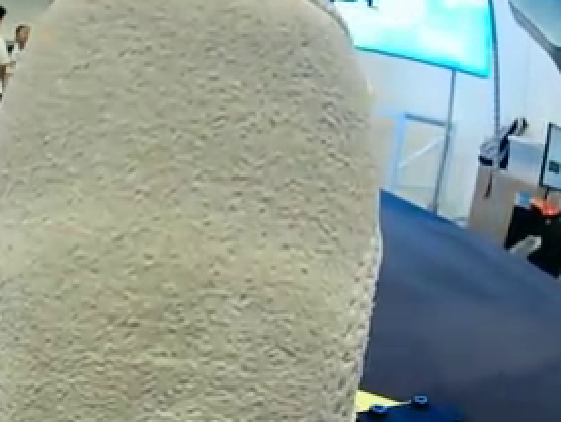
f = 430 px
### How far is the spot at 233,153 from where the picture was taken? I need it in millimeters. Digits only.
58

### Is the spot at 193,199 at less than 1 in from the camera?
no

